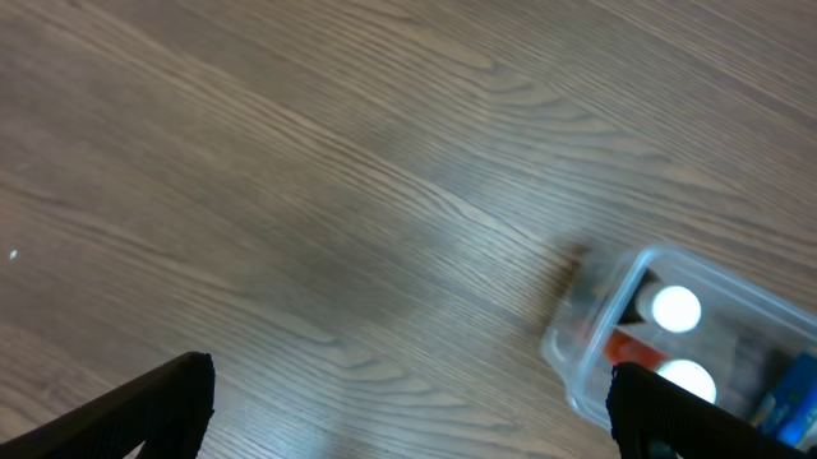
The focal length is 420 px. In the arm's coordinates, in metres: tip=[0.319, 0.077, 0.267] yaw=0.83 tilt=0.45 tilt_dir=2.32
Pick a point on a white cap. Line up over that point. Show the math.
White cap: pixel (682, 371)
Spot straight below the gripper: (396, 265)
Error right in the picture ≈ 0.163 m
Error up in the picture ≈ -0.046 m
Picture right, in the arm's axes = (cos(yaw), sin(yaw)) = (cos(0.83), sin(0.83)) = (0.675, 0.738)
Picture up, in the arm's axes = (-sin(yaw), cos(yaw)) = (-0.738, 0.675)
Move = error right * picture right + error up * picture up = 0.163 * (0.675, 0.738) + (-0.046) * (-0.738, 0.675) = (0.144, 0.089) m
New position = tip + move = (0.319, 0.077) + (0.144, 0.089) = (0.463, 0.166) m
Distance to move = sqrt(0.144^2 + 0.089^2) = 0.169 m
Lined up before moving (within 0.02 m)? 0.169 >= 0.02, so no
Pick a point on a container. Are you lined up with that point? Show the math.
Container: pixel (753, 332)
Spot straight below the gripper: (396, 265)
Error right in the picture ≈ 0.332 m
Error up in the picture ≈ -0.059 m
Picture right, in the arm's axes = (cos(yaw), sin(yaw)) = (cos(0.83), sin(0.83)) = (0.675, 0.738)
Picture up, in the arm's axes = (-sin(yaw), cos(yaw)) = (-0.738, 0.675)
Move = error right * picture right + error up * picture up = 0.332 * (0.675, 0.738) + (-0.059) * (-0.738, 0.675) = (0.268, 0.205) m
New position = tip + move = (0.319, 0.077) + (0.268, 0.205) = (0.587, 0.282) m
Distance to move = sqrt(0.268^2 + 0.205^2) = 0.337 m
Lined up (within 0.02 m)? 0.337 >= 0.02, so no
